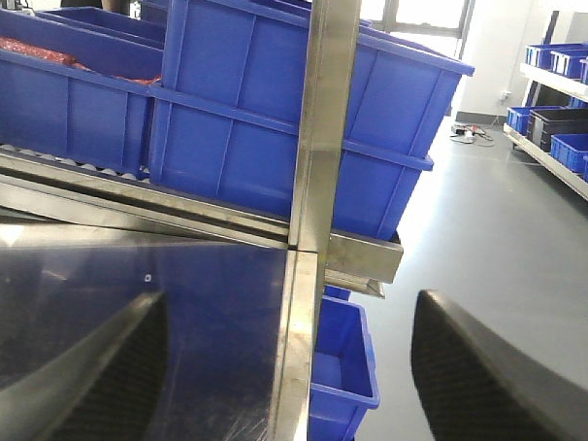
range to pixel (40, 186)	764 mm.
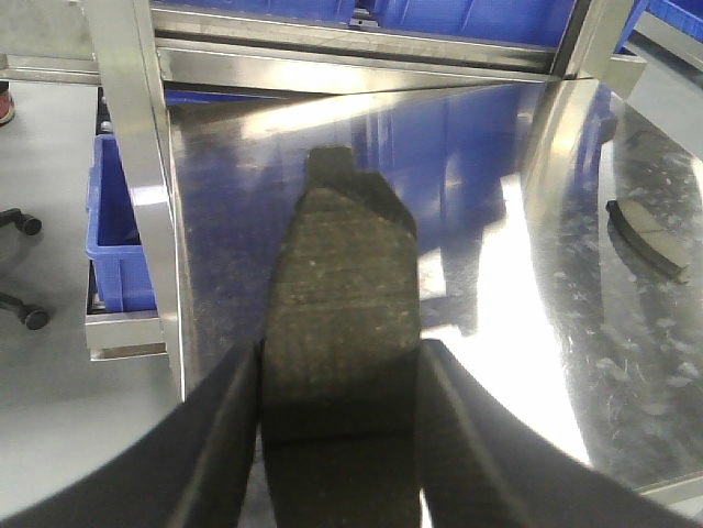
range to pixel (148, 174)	677 mm.
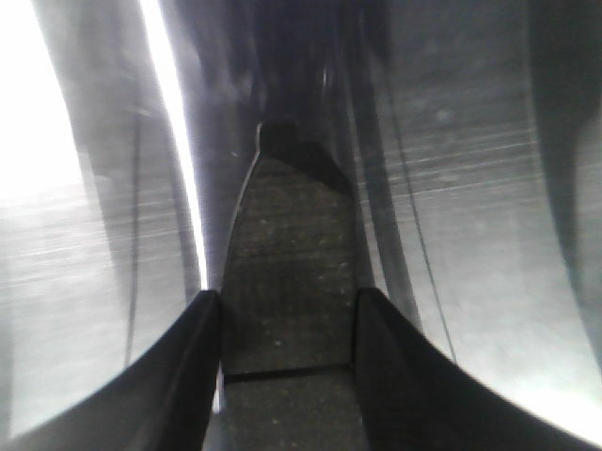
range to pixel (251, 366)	113 mm.
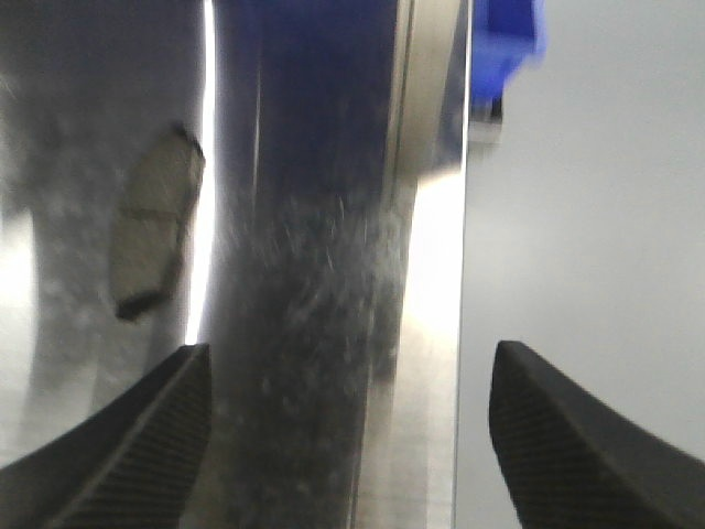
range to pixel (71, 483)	68 mm.
